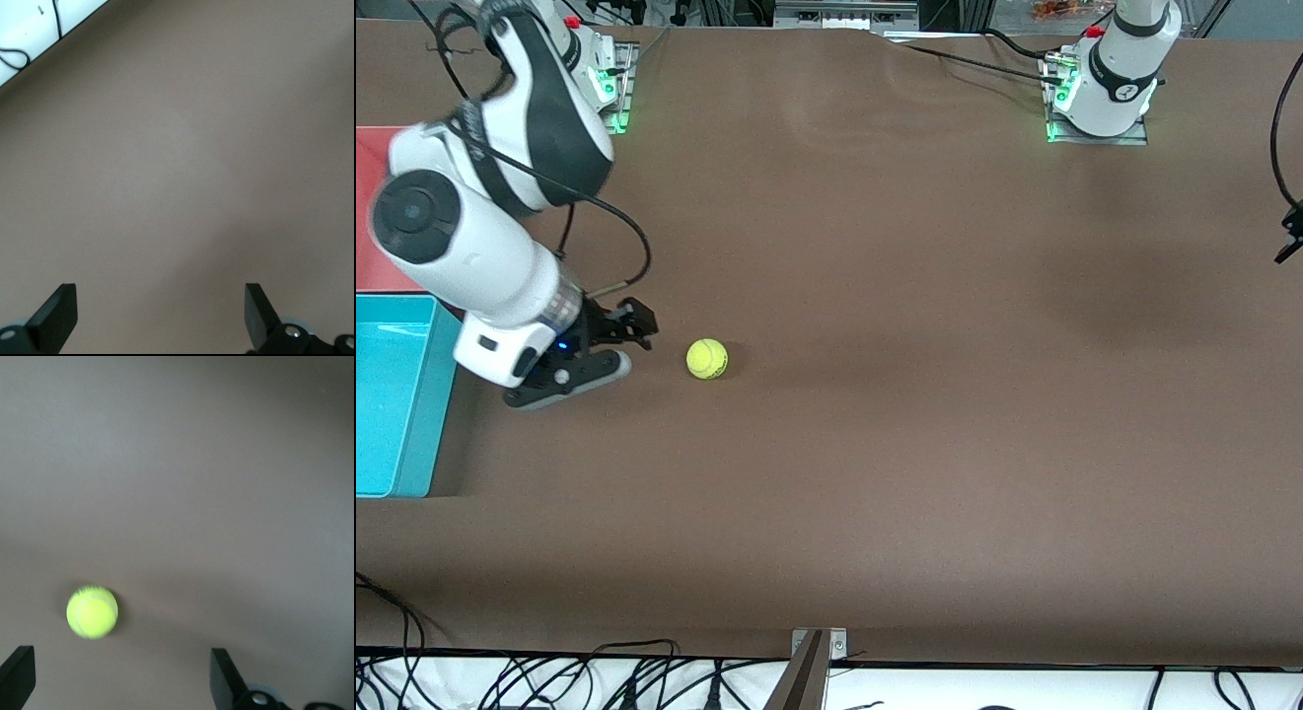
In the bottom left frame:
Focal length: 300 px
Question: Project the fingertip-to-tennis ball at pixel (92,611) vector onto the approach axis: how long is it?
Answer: 222 mm

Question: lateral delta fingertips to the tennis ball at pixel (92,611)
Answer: left 55 mm

